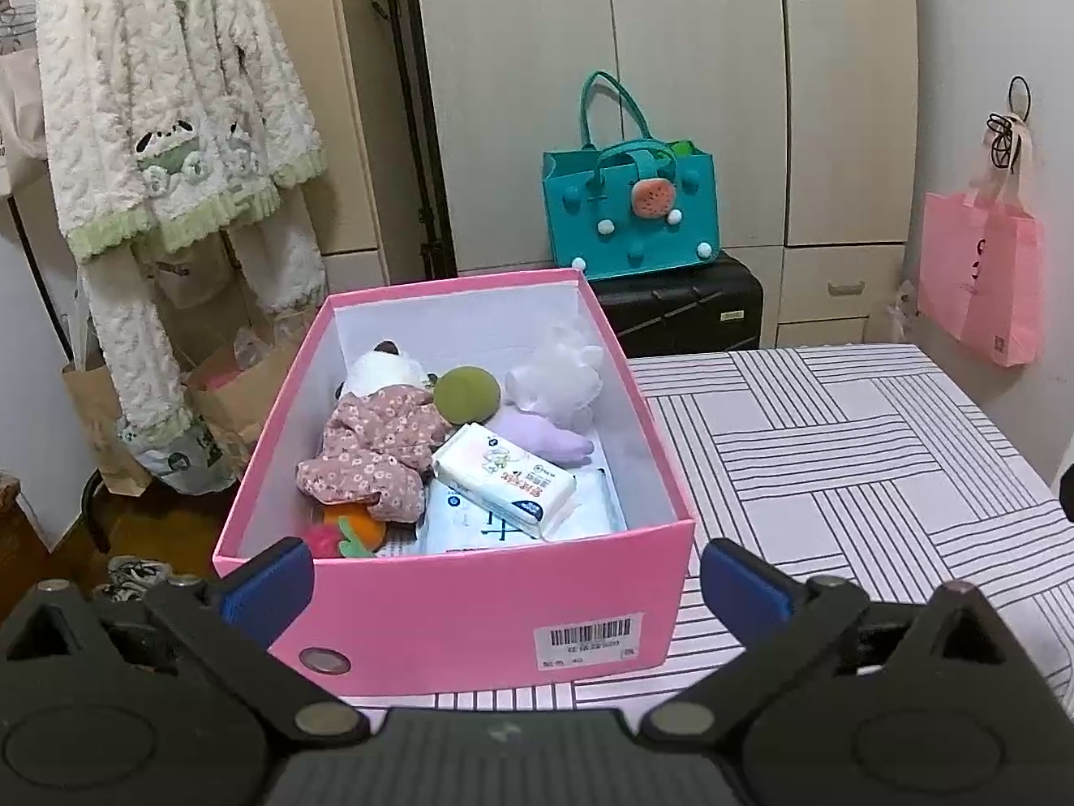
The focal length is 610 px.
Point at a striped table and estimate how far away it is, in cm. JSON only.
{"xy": [860, 470], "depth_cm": 39.9}
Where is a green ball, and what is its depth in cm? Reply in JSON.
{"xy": [466, 393], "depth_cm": 41.7}
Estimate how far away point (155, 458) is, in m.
1.15
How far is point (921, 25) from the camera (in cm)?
89.4
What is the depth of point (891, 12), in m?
0.87
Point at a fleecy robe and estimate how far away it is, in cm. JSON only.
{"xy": [170, 145], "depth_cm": 76.3}
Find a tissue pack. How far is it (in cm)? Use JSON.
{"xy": [504, 480], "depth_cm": 36.7}
